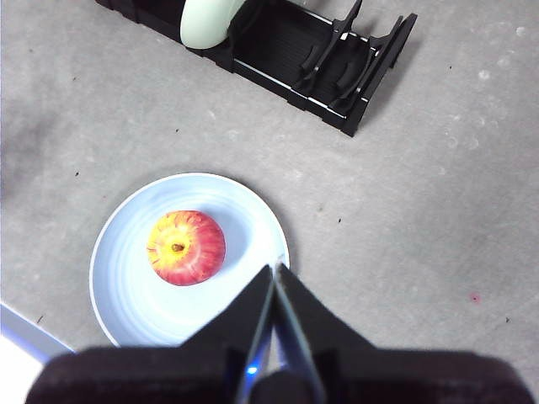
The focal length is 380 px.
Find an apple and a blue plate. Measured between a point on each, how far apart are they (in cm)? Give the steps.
Apple: at (186, 248), depth ≈ 35.3 cm
Blue plate: at (141, 310), depth ≈ 39.0 cm
Difference in the image plane ≈ 8.8 cm
Depth difference = 39.0 - 35.3 = 3.7 cm
Straight-line distance = √(difference in the image plane² + depth difference²) = √(8.8² + 3.7²) = 9.5 cm
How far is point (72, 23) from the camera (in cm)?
48.9
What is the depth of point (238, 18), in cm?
40.0
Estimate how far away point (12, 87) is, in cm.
46.4
